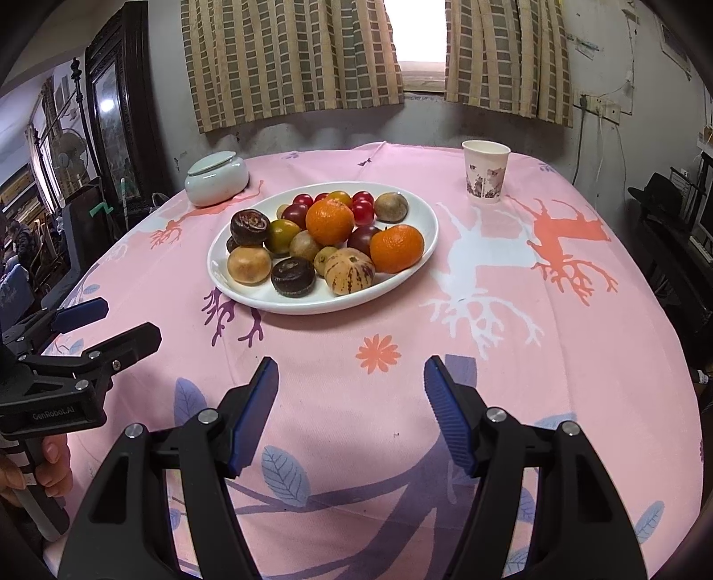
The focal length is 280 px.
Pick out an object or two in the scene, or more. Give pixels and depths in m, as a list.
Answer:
- striped pale melon [349,271]: 0.215 m
- white oval plate [332,303]: 0.198 m
- paper cup [485,171]: 0.320 m
- pale green lidded jar [216,179]: 0.444 m

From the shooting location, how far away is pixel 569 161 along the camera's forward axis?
29.23 inches

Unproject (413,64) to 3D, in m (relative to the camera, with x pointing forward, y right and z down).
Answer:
(0.742, 0.224, -0.846)

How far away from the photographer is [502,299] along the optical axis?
0.220m

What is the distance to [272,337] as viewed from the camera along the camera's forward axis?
0.223 meters

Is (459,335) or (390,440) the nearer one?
(390,440)

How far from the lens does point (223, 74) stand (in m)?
0.755

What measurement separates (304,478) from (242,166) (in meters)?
0.538

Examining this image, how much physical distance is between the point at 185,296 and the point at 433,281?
0.274 metres

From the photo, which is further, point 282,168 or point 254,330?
point 282,168

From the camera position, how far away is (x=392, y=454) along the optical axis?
14.7 centimetres

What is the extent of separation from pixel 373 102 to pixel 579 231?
2.575 ft

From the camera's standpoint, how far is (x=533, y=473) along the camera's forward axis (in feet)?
0.376

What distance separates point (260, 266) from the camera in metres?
0.256

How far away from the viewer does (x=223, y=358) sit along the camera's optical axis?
0.212m

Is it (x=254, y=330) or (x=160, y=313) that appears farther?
(x=160, y=313)

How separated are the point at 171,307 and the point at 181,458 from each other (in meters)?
0.271

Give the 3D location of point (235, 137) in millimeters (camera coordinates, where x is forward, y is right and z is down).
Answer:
(1057, -554, -725)
